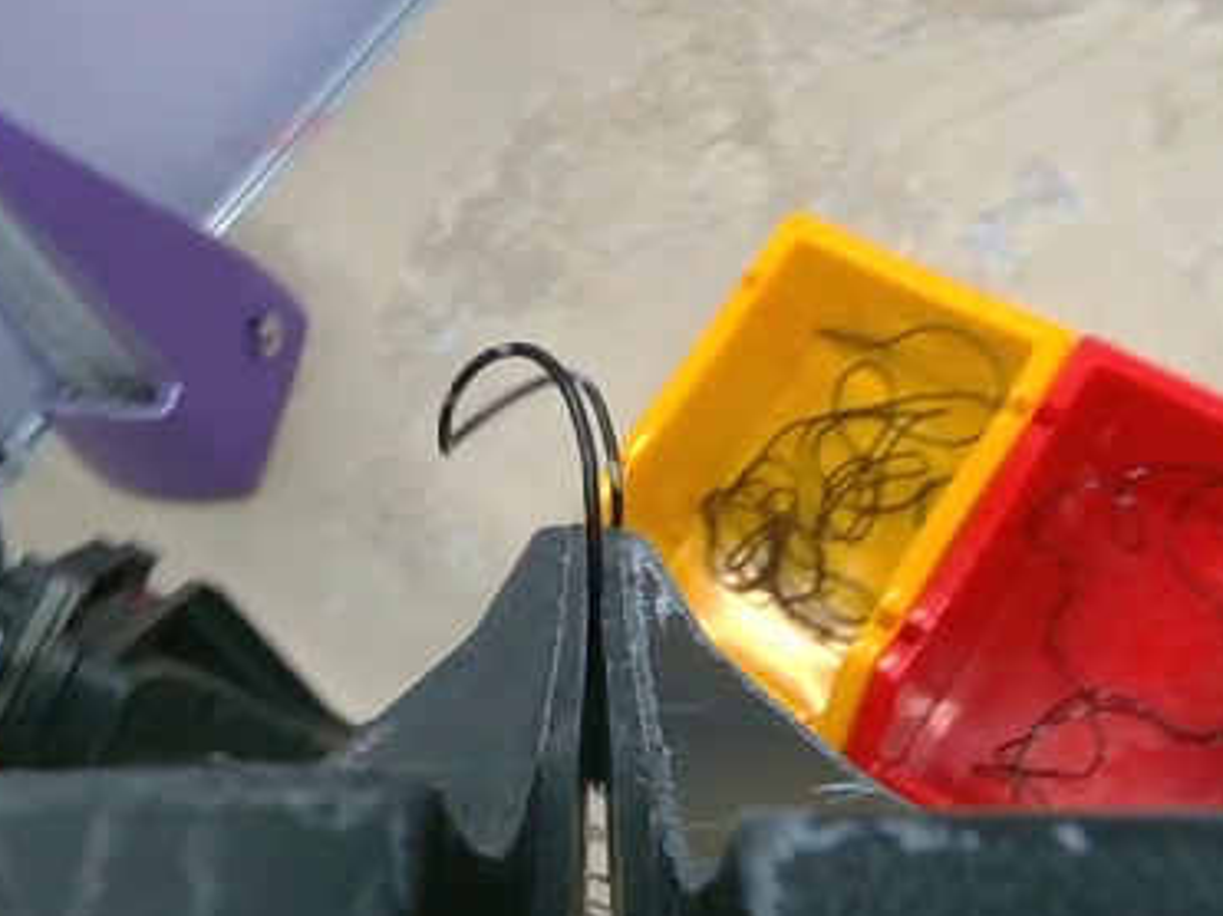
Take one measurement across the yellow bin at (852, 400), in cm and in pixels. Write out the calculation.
True span ≈ 11.7 cm
Edges: (673, 379), (950, 538)
Apparent span = √((950 − 673)² + (538 − 379)²) = 319 px
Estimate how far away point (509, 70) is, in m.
0.687
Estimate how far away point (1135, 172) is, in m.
0.559
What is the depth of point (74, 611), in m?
0.272
